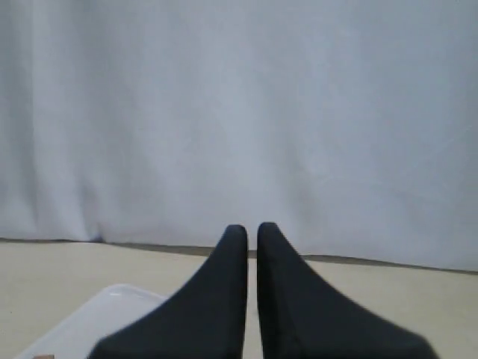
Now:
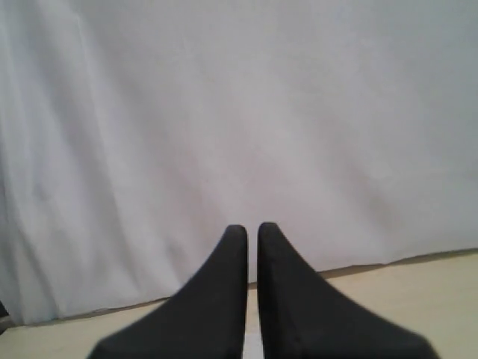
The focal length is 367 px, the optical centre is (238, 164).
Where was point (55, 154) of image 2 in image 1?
out of view
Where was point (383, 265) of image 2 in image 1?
hidden
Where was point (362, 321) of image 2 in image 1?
on the gripper
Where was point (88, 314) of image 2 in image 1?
out of view
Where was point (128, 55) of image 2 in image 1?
out of view
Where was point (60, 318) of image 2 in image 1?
out of view
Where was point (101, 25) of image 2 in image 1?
out of view
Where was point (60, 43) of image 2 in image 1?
out of view
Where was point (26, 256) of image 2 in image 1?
out of view
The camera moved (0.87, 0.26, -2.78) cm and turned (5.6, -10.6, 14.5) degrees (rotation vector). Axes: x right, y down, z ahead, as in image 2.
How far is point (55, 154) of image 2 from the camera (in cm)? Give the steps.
Same point in image 1: out of view, so can't triangulate
Estimated depth ≈ 68.4 cm
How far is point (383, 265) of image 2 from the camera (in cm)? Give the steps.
Same point in image 1: hidden, so can't triangulate
Estimated depth ≈ 68.0 cm
